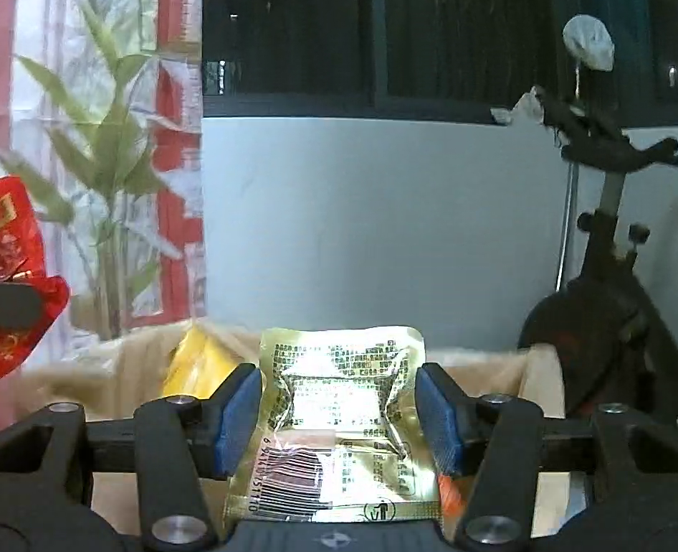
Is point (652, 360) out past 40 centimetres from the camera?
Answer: Yes.
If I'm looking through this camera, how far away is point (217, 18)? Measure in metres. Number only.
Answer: 1.281
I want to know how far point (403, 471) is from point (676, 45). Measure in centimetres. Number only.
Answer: 167.8
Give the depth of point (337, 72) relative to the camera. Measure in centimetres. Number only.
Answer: 143.4
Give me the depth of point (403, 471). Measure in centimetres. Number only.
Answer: 11.3
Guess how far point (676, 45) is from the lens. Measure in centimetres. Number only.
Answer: 125.5
